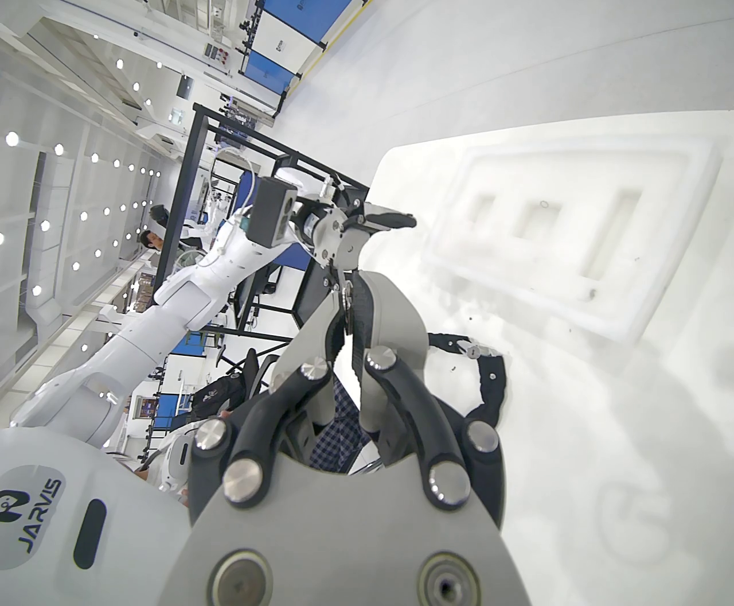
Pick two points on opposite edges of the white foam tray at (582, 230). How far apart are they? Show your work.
Physical size ≈ 21.5 cm
Edges: (531, 304), (602, 136)
Apparent size = √((602 − 531)² + (304 − 136)²) = 182 px
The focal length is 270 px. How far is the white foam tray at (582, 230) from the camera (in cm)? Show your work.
Depth = focal length × physical size ÷ apparent size = 270 × 21.5 ÷ 182 = 31.9 cm
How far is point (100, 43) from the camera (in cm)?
367.1
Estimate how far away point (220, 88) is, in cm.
443.7
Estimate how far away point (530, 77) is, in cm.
109.9
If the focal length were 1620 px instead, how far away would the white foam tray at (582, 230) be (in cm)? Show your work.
Depth = focal length × physical size ÷ apparent size = 1620 × 21.5 ÷ 182 = 191.4 cm
